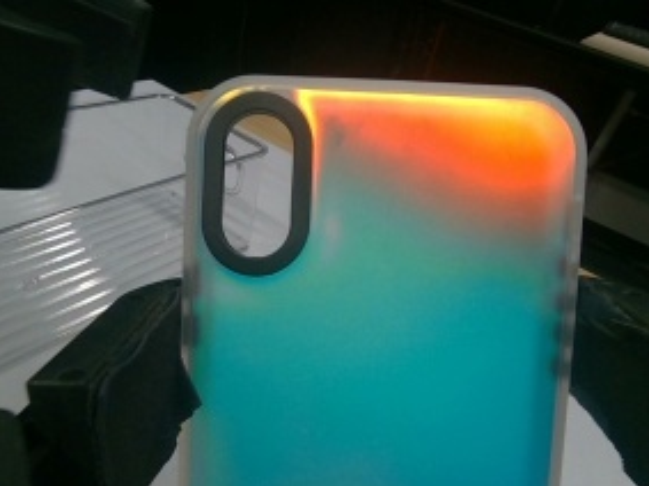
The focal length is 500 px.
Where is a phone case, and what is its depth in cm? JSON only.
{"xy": [377, 338], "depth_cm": 8.1}
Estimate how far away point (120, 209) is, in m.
0.343
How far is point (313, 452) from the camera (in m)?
0.082
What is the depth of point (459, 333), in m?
0.081
